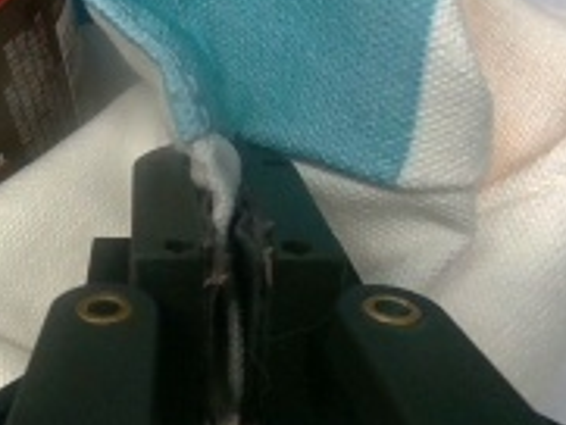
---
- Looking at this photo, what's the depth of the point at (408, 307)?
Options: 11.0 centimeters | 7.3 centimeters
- 7.3 centimeters
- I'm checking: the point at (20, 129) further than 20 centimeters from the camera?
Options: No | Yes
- No
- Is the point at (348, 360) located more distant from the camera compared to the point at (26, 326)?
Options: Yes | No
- No
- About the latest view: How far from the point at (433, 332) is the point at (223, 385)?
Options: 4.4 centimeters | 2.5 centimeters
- 2.5 centimeters
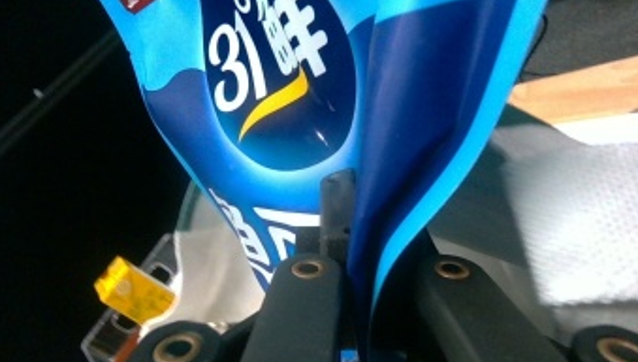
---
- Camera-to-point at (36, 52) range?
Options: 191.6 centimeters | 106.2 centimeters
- 106.2 centimeters
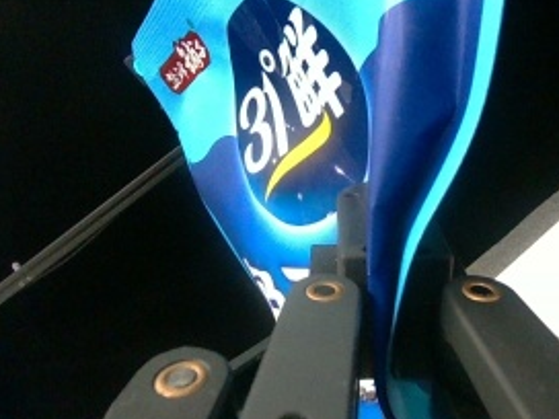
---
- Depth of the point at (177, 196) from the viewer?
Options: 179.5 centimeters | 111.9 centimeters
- 111.9 centimeters
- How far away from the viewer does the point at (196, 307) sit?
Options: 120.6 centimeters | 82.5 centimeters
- 120.6 centimeters
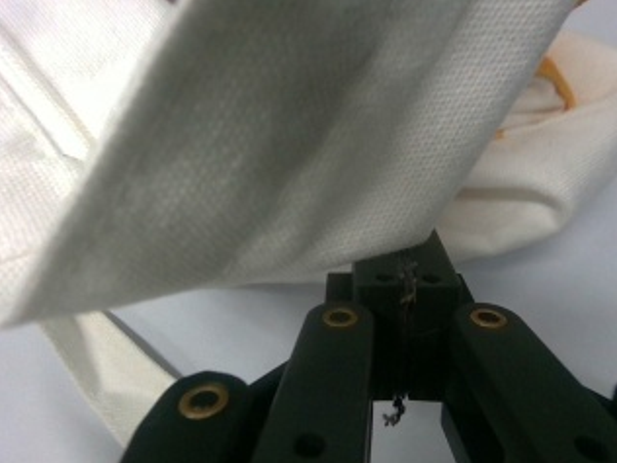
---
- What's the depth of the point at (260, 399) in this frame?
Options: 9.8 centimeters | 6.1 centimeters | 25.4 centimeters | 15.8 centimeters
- 6.1 centimeters
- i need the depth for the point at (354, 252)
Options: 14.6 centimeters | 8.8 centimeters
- 8.8 centimeters
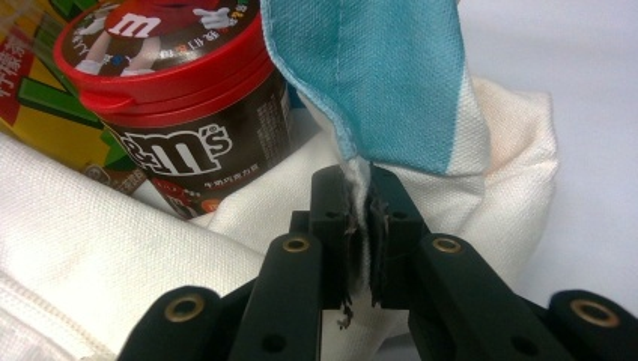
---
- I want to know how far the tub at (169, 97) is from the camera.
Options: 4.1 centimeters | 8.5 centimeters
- 8.5 centimeters
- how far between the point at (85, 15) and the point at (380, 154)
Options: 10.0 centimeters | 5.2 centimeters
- 10.0 centimeters
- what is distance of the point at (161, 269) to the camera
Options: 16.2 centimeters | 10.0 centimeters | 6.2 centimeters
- 10.0 centimeters
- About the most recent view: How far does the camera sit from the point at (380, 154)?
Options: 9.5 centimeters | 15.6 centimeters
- 9.5 centimeters
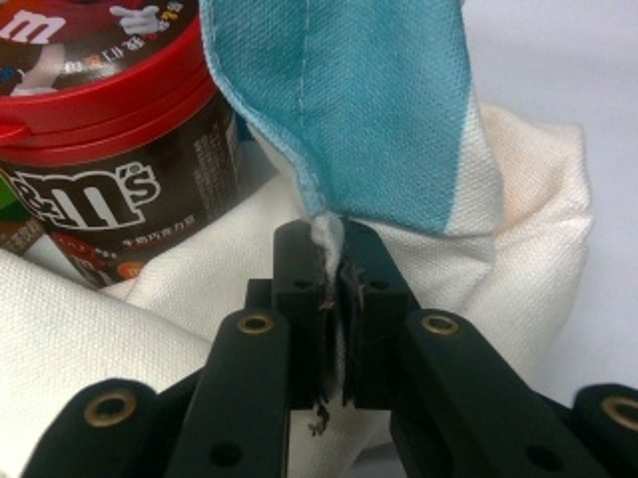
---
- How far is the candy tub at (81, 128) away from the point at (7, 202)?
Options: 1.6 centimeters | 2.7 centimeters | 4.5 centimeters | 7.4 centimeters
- 7.4 centimeters
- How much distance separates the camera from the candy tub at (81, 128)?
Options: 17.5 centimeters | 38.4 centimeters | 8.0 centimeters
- 8.0 centimeters
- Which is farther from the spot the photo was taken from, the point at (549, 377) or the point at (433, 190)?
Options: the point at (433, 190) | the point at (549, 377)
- the point at (549, 377)
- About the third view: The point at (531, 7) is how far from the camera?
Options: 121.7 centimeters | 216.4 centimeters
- 121.7 centimeters
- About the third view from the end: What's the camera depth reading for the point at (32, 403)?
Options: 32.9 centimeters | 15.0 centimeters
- 15.0 centimeters
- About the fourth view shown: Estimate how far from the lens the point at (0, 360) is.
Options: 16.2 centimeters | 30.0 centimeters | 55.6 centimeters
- 16.2 centimeters
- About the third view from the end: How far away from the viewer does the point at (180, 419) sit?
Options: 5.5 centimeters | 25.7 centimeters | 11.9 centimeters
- 5.5 centimeters
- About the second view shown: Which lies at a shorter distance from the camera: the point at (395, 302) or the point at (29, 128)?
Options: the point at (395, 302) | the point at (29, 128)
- the point at (395, 302)
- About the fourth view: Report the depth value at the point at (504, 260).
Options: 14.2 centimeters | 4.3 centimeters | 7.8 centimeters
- 14.2 centimeters
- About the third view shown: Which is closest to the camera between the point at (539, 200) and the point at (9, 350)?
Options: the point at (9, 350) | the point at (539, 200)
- the point at (9, 350)
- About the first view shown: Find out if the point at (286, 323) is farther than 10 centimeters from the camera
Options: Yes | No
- No
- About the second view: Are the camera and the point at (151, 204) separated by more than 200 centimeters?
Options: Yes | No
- No
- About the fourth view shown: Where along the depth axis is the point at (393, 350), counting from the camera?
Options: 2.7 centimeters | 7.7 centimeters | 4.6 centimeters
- 7.7 centimeters
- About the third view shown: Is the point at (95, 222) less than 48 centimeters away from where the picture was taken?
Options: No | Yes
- No
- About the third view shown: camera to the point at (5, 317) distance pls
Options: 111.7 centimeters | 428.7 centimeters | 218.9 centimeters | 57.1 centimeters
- 111.7 centimeters
